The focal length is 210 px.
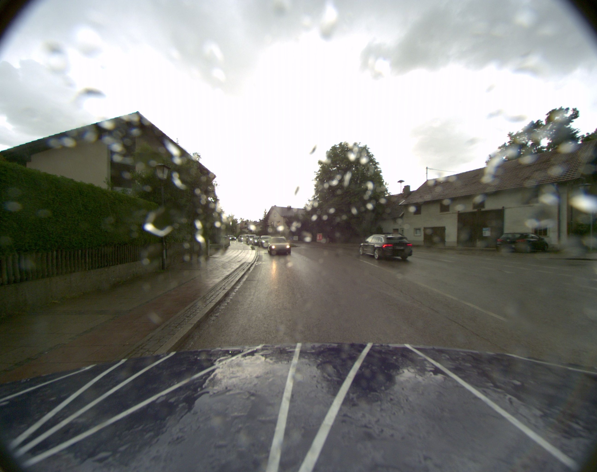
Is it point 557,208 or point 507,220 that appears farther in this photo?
point 507,220

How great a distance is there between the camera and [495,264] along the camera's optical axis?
33.4 ft

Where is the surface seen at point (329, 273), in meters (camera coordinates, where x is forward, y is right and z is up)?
(9.09, 1.28, -1.52)

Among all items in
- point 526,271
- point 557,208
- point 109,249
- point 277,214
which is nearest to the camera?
point 109,249

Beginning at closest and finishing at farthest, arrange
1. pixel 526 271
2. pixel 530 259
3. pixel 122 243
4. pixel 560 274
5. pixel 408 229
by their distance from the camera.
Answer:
pixel 122 243 → pixel 560 274 → pixel 526 271 → pixel 530 259 → pixel 408 229

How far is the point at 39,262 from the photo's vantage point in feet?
13.7

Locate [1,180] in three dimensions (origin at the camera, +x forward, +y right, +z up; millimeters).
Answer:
(3615, -5137, 993)

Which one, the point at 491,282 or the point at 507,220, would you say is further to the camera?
the point at 507,220

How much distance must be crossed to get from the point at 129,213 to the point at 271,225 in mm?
60051

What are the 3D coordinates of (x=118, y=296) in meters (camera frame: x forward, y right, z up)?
(5.35, -4.62, -1.47)

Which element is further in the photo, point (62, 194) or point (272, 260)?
point (272, 260)

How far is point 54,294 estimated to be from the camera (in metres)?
4.38

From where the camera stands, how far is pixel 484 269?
356 inches

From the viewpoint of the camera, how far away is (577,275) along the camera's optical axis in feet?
24.7

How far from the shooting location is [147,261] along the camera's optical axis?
7547 mm

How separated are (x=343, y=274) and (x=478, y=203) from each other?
20393 millimetres

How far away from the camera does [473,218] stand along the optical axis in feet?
68.2

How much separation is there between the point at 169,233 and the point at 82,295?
4339 millimetres

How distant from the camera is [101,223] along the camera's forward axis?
18.0 ft

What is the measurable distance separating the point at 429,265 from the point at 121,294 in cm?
1209

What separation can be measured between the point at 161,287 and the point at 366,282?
6.41 metres

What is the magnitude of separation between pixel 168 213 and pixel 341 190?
23.2 meters

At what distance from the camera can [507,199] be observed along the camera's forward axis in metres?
18.6
